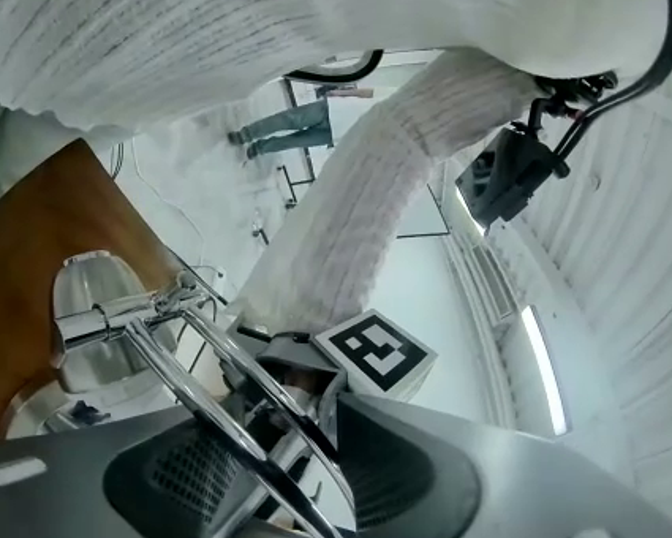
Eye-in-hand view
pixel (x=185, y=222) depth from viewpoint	1.38m
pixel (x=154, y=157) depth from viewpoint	1.07m
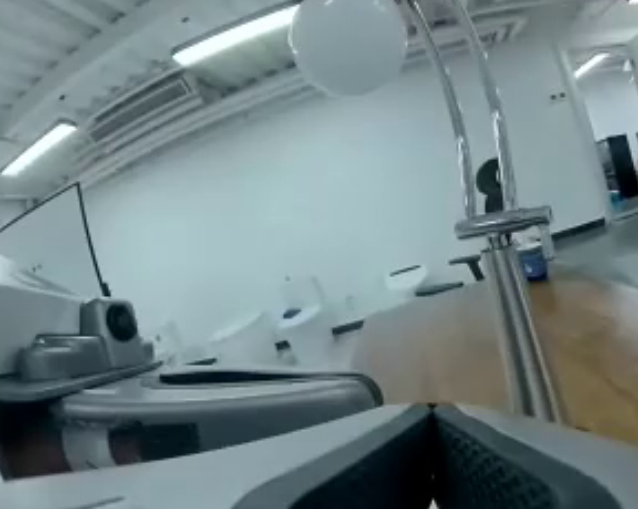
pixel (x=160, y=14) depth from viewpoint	1.89m
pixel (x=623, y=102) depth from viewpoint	2.71m
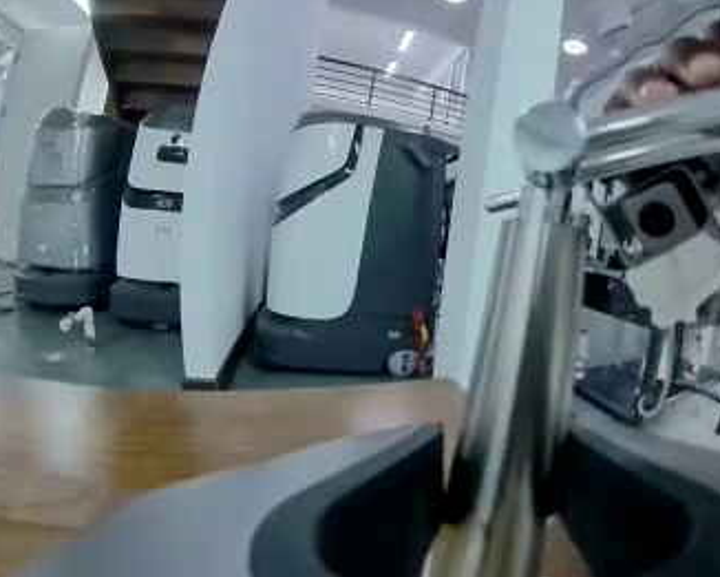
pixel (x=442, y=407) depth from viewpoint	0.43m
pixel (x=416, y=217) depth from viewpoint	1.25m
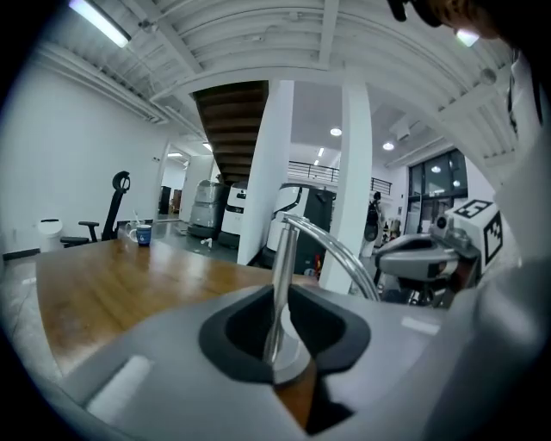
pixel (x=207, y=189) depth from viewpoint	2.08m
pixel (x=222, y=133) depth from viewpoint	2.06m
